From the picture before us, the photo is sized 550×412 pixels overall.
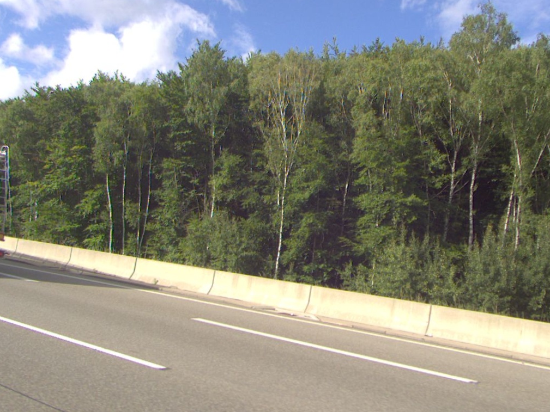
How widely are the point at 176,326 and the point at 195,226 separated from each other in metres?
30.7

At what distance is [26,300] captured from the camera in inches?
439

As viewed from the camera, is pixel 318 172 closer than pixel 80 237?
Yes

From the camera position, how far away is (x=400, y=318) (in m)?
13.6

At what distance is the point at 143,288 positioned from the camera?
17306 mm

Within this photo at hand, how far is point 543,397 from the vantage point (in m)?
7.53

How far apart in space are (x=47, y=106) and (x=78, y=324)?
167 feet

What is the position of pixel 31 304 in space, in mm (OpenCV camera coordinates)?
(-4713, 1852, 10637)

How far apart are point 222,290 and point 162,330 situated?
728 centimetres

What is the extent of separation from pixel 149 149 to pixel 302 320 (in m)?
43.4

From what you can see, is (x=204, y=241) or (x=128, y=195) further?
(x=128, y=195)

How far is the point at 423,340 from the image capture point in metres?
12.4

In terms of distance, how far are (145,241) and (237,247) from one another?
68.7ft

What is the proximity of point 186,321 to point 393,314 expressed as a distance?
18.8 feet

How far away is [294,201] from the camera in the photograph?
3844 centimetres

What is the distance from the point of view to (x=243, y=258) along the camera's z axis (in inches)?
1488

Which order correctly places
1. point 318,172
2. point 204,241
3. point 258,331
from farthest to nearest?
point 204,241 > point 318,172 > point 258,331

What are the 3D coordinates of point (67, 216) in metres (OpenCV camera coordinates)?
(-20.49, 1.08, 55.02)

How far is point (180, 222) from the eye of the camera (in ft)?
154

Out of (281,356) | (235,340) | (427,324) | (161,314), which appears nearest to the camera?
(281,356)

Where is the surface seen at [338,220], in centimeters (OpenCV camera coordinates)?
(493, 105, 4146)

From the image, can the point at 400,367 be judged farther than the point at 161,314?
No

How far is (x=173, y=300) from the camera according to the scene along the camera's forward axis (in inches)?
574
